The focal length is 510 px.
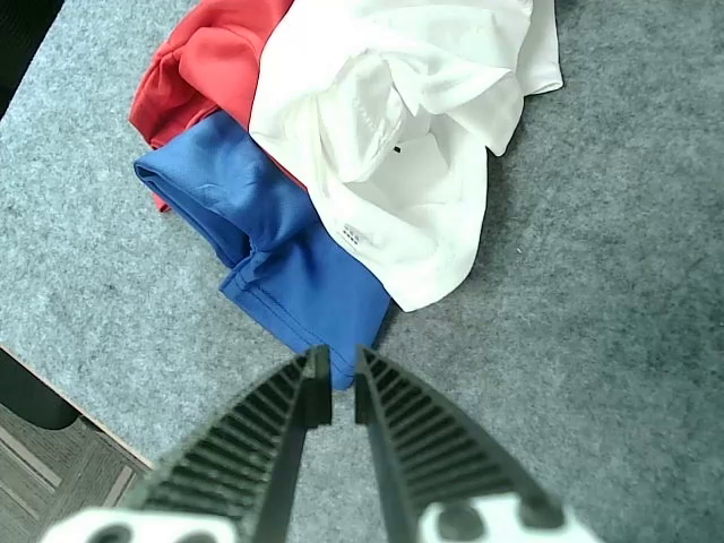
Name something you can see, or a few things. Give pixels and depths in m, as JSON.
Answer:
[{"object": "red shirt", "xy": [186, 67], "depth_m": 0.269}, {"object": "white shirt", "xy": [407, 136], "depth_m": 0.242}]

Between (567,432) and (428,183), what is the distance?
14.6cm

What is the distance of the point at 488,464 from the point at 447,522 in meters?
0.017

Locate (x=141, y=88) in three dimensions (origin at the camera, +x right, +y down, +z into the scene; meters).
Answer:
(-0.121, -0.102, 0.284)

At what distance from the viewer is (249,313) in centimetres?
31.2

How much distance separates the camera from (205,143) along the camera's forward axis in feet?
0.886

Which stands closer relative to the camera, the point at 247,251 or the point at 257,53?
the point at 257,53

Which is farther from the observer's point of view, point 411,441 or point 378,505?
point 378,505

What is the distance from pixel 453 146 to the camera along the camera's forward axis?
274 millimetres

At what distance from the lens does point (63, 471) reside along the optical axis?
3.660ft

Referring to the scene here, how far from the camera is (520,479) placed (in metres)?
0.081

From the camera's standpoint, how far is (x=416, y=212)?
0.820 ft

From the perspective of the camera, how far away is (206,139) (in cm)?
27.1

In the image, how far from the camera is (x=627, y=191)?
0.885 feet

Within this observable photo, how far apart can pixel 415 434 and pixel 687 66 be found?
0.277 metres

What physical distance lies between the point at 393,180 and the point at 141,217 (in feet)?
0.617

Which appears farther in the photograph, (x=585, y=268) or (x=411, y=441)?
(x=585, y=268)

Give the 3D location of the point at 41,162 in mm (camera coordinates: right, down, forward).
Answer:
(-233, -81, 374)
